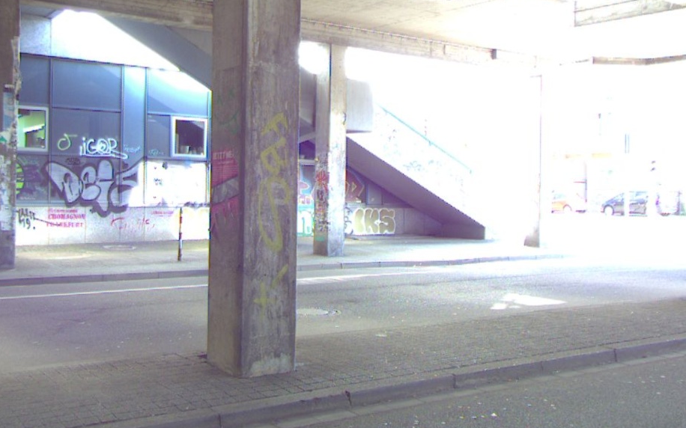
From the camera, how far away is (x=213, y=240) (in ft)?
17.7

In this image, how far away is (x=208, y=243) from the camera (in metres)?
5.42

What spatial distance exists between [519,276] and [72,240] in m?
9.34

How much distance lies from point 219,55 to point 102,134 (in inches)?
478

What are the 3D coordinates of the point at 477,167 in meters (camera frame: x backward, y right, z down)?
(-24.50, 4.22, -1.47)

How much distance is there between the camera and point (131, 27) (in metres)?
14.9

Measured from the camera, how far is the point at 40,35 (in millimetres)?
15341

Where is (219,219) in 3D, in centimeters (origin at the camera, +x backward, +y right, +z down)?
(-533, -91, 4)

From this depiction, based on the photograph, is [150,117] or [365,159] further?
[365,159]

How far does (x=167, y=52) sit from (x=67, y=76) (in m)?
2.46

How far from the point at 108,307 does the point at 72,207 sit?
8.37 meters

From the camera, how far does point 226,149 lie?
17.3 ft

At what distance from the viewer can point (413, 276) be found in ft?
40.6

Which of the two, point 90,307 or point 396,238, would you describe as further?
point 396,238

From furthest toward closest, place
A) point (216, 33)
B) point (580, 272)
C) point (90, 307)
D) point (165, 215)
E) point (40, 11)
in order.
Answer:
1. point (165, 215)
2. point (40, 11)
3. point (580, 272)
4. point (90, 307)
5. point (216, 33)

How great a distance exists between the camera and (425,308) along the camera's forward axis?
29.4 ft

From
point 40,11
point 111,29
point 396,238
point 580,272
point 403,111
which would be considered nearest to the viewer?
point 580,272

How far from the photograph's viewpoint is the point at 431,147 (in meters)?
20.4

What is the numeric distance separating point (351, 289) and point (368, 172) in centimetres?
1075

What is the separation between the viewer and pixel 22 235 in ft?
50.6

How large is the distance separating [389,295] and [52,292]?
14.8 feet

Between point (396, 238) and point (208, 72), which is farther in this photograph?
point (396, 238)

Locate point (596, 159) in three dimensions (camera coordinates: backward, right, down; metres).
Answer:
(-56.47, 18.12, -3.86)
